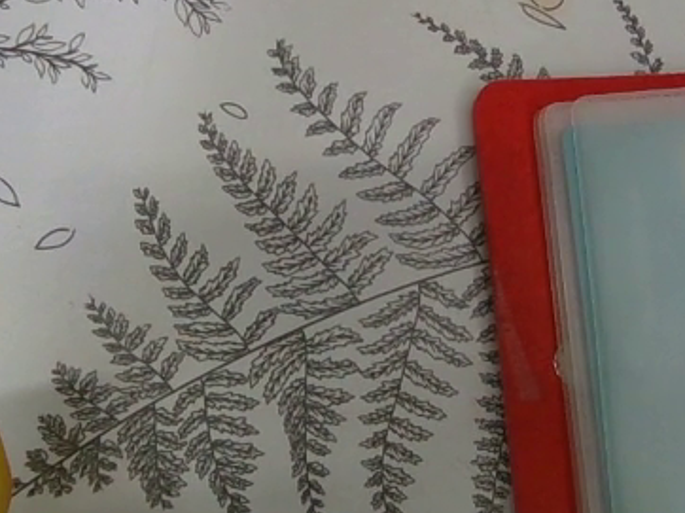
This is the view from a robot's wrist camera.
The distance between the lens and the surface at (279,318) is 13.5 centimetres.
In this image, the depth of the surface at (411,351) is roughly 13.8 centimetres.
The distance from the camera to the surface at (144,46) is 13.5 centimetres.
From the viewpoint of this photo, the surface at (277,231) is 13.6 centimetres away.
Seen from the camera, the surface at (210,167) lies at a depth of 13.5 centimetres.
